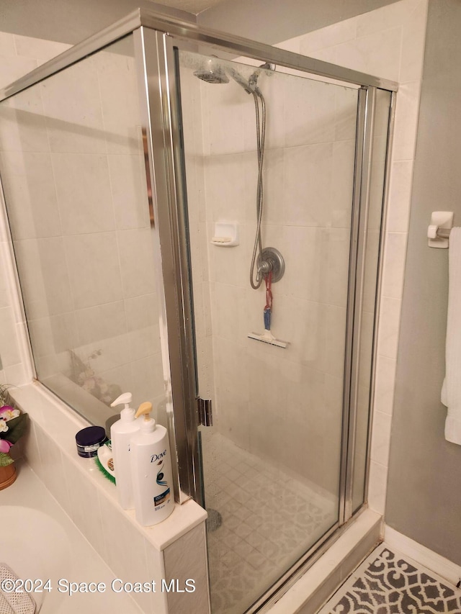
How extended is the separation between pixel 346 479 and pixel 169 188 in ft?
4.32

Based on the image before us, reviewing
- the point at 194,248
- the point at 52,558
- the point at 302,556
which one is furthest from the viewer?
the point at 302,556

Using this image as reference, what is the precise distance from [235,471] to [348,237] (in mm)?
854

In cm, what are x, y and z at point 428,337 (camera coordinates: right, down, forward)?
(65, 10, 133)

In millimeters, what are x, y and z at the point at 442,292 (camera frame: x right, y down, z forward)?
(661, -45, 1269)

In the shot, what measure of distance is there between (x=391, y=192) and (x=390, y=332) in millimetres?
474

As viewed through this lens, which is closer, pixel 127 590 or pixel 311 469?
pixel 127 590

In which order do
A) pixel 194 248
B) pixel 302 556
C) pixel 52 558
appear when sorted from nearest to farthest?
pixel 194 248, pixel 52 558, pixel 302 556

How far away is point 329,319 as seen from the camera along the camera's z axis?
1491 millimetres

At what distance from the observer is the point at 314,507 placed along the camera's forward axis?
1.56 meters

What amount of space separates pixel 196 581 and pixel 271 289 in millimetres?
985

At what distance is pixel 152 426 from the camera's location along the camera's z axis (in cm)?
87

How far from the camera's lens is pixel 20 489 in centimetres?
138

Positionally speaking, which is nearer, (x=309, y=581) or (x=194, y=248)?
(x=194, y=248)

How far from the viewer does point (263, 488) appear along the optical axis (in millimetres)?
1517

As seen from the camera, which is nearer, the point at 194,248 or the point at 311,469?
the point at 194,248

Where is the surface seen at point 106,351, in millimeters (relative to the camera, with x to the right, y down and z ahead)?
(-397, 144, 1309)

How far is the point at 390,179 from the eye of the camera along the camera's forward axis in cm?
132

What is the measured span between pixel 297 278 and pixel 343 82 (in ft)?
2.16

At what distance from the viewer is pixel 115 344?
1.28 metres

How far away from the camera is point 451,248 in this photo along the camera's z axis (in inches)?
45.6

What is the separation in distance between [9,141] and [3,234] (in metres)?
0.32

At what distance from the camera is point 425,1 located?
1.13 metres
